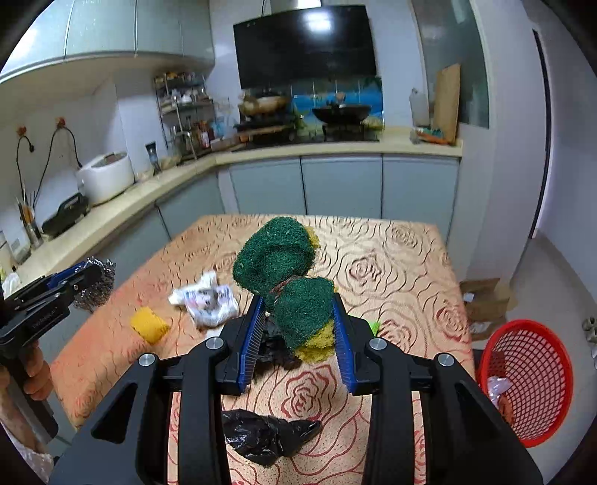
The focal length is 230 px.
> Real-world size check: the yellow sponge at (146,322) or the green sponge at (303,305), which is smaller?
The green sponge
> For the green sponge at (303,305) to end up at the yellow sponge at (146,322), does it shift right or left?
Left
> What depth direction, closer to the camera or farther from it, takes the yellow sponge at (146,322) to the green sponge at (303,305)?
Closer
